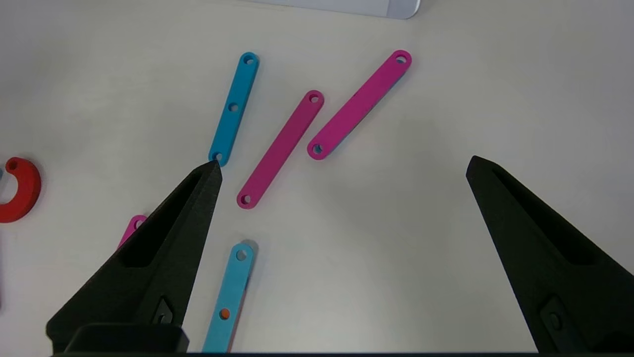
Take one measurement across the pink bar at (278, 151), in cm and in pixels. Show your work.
Real size ~ 12.7 cm
Opposite edges: (241, 207), (319, 91)
Size in the image = sqrt((319 - 241)**2 + (207 - 91)**2) = 140 px
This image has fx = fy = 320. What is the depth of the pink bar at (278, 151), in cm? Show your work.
Depth = focal length * real size / size in the image = 320 * 12.7 / 140 = 29.0 cm
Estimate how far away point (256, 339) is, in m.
0.27
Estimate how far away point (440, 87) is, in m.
0.29
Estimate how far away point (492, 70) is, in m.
0.29
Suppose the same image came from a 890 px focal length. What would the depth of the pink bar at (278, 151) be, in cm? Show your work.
Depth = focal length * real size / size in the image = 890 * 12.7 / 140 = 80.7 cm
